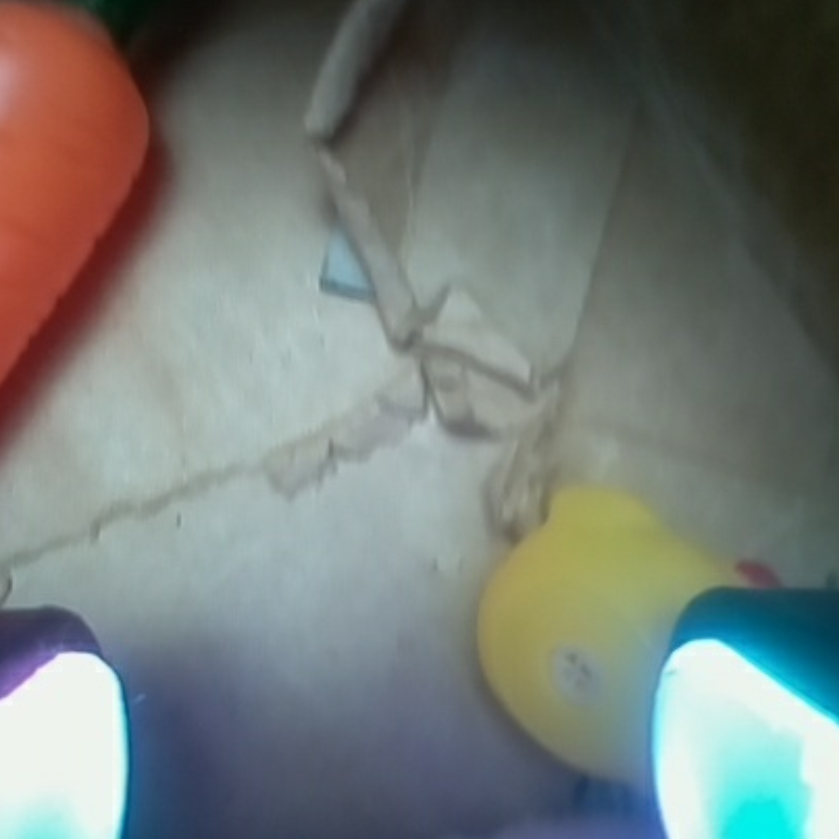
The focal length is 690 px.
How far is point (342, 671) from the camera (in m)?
0.091
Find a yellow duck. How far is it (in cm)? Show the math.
Location: (583, 604)
Edges: (541, 743), (650, 511)
Apparent size = √((650 − 541)² + (743 − 511)²) = 256 px
Real size ≈ 3.4 cm
Depth = focal length × real size ÷ apparent size = 690 × 3.4 ÷ 256 = 9.2 cm
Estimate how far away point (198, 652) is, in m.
0.091
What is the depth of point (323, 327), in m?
0.101
